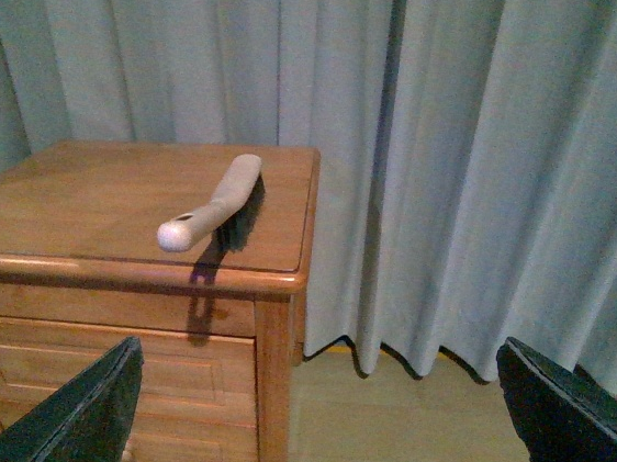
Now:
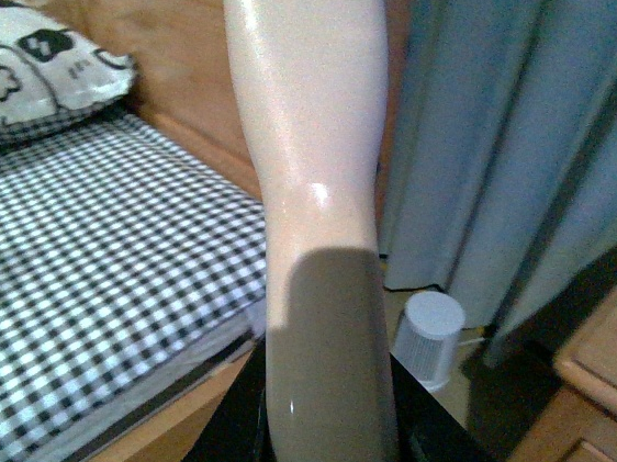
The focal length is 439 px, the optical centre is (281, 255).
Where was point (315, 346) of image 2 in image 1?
moved
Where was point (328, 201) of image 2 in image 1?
moved
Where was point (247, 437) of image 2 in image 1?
on the gripper
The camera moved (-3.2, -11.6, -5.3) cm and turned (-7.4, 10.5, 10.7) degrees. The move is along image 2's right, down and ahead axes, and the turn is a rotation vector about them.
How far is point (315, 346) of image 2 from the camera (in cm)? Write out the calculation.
Same point in image 1: it moved, so can't triangulate
Depth by eye: about 7.4 cm
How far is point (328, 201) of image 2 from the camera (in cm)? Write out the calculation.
Same point in image 1: it moved, so can't triangulate
Depth by eye: about 8.3 cm
